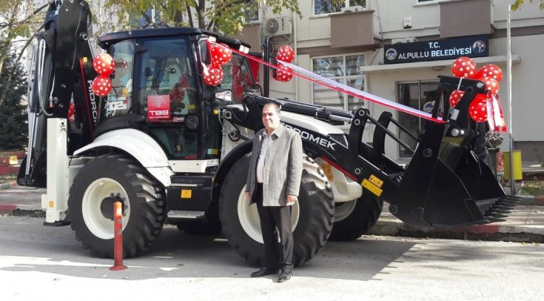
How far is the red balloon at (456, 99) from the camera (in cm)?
606.2
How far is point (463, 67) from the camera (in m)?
6.277
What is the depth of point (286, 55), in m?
8.344
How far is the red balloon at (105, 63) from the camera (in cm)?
722.7
